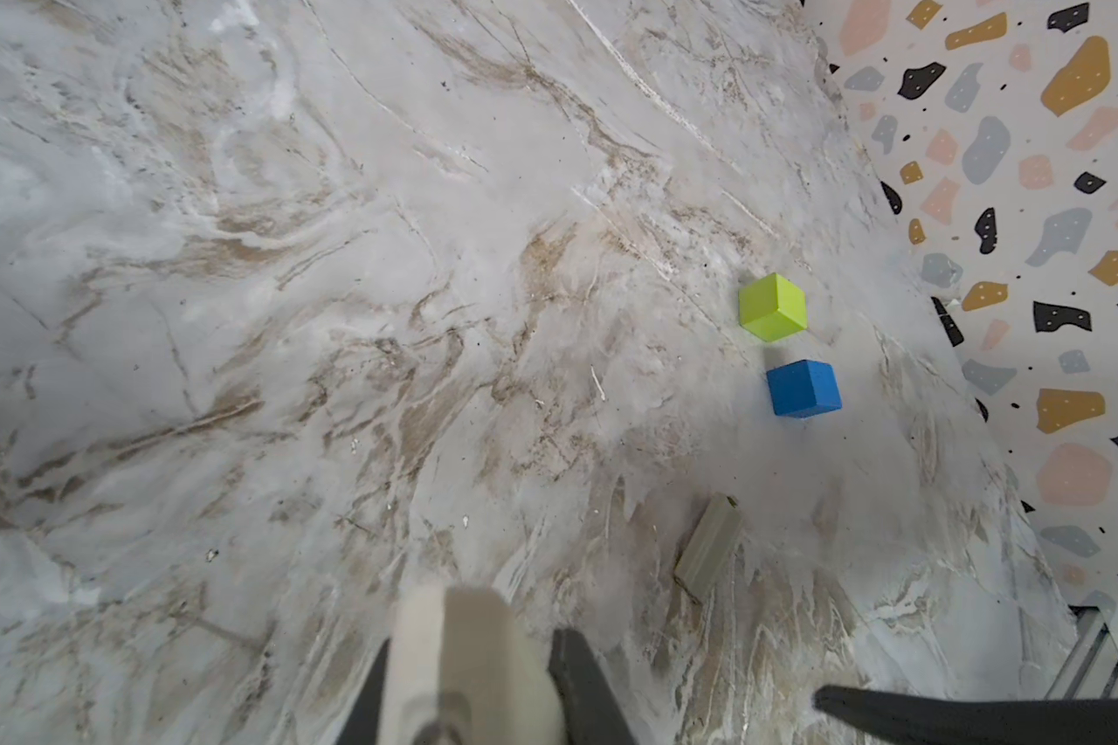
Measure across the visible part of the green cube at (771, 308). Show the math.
Actual size ~ 4.4 cm
Endpoints: (740, 322), (803, 295)
Size in pixels = sqrt((803 - 740)**2 + (322 - 295)**2) = 69 px
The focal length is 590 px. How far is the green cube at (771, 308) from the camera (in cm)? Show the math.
Depth = focal length * actual size / size in pixels = 590 * 4.4 / 69 = 37.6 cm
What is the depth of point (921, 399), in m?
0.520
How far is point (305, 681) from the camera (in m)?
0.211
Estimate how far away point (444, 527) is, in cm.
25.5
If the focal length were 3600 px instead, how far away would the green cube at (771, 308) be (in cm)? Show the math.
Depth = focal length * actual size / size in pixels = 3600 * 4.4 / 69 = 229.6 cm
